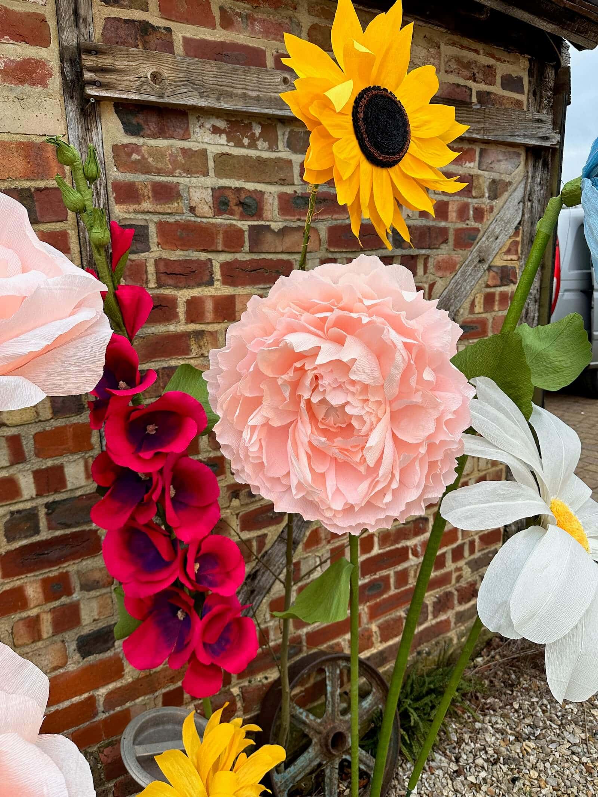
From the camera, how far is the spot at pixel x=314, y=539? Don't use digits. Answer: two hundred five centimetres
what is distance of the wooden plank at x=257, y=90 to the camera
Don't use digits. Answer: one hundred sixty-five centimetres
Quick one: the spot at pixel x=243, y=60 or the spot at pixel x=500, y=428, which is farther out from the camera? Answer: the spot at pixel x=243, y=60
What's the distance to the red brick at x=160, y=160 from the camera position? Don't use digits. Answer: one hundred fifty-eight centimetres
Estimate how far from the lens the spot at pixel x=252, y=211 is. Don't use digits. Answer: one hundred seventy-four centimetres
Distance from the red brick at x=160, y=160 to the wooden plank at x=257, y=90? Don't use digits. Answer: twenty-nine centimetres
